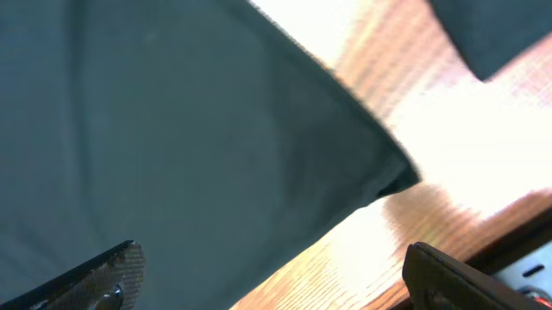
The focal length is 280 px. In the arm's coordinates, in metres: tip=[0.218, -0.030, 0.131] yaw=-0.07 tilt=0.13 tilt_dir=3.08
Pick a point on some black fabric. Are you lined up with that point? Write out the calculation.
Black fabric: pixel (191, 145)
Going straight down, the gripper lands at: (298, 123)
Gap right in the image: about -0.095 m
Gap up in the image: about -0.025 m
Image right, in the arm's axes = (cos(yaw), sin(yaw)) = (cos(-0.07), sin(-0.07)) = (0.998, -0.070)
Image up, in the arm's axes = (-sin(yaw), cos(yaw)) = (0.070, 0.998)
Move = gap right * image right + gap up * image up = -0.095 * (0.998, -0.070) + (-0.025) * (0.070, 0.998) = (-0.097, -0.018) m
Target = tip + move = (0.218, -0.030) + (-0.097, -0.018) = (0.121, -0.048) m
Distance to move = sqrt((-0.097)^2 + (-0.018)^2) = 0.099 m
Lined up (within 0.02 m)? 0.099 >= 0.02, so no
